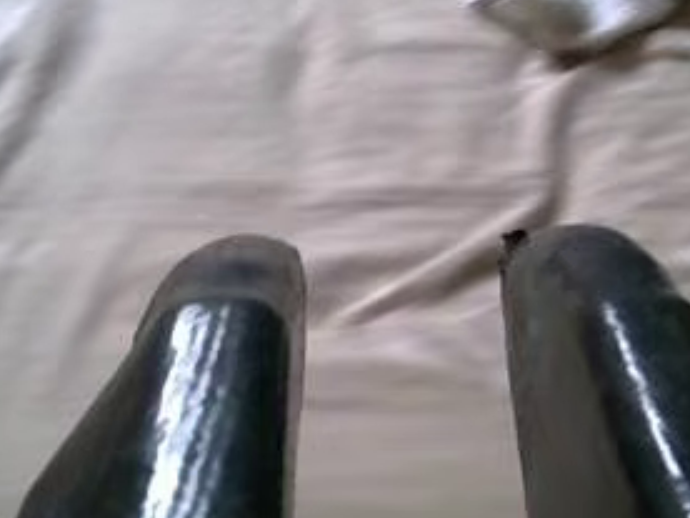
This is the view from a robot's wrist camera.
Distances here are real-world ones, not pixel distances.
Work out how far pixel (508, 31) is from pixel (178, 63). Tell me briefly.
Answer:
Looks like 21.6 centimeters.
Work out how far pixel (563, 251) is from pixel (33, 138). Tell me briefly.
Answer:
Looks like 54.7 centimeters.
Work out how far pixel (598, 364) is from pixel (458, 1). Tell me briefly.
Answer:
Looks like 64.2 centimeters.
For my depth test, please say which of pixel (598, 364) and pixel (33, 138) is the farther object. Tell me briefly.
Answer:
Pixel (33, 138) is the farther one.
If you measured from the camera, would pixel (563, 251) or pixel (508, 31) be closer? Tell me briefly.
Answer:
Going with pixel (563, 251).
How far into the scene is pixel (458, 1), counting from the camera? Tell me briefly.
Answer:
Roughly 68.2 centimeters.
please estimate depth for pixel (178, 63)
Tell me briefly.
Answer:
Approximately 64.0 centimeters.
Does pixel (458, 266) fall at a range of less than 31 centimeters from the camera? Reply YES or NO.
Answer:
NO
